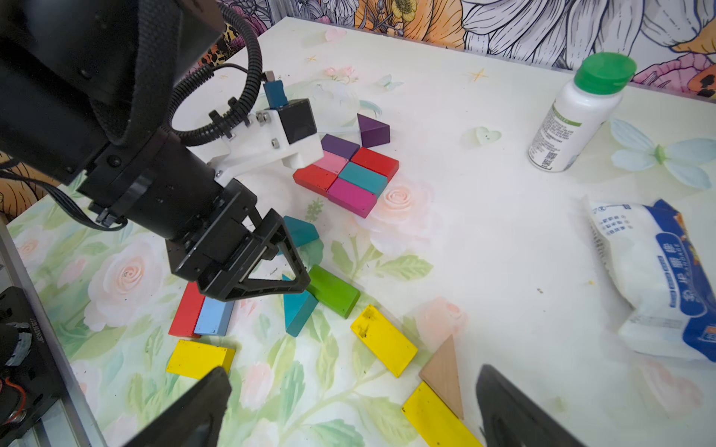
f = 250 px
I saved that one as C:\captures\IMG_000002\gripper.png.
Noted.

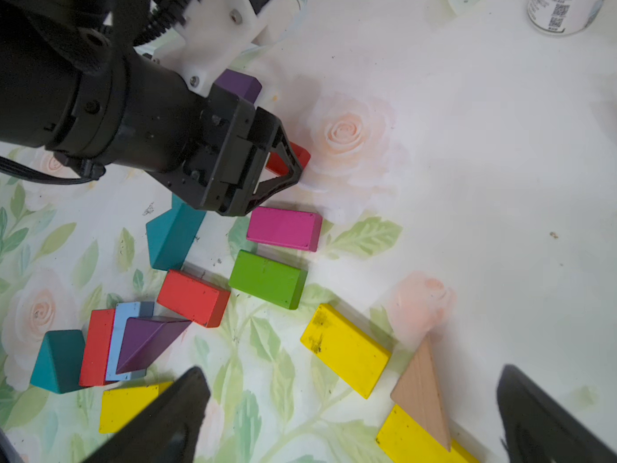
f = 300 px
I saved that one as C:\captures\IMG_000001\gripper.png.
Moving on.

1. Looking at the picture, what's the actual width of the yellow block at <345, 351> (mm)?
32
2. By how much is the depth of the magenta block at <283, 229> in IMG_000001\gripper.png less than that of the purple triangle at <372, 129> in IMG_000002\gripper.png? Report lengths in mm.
107
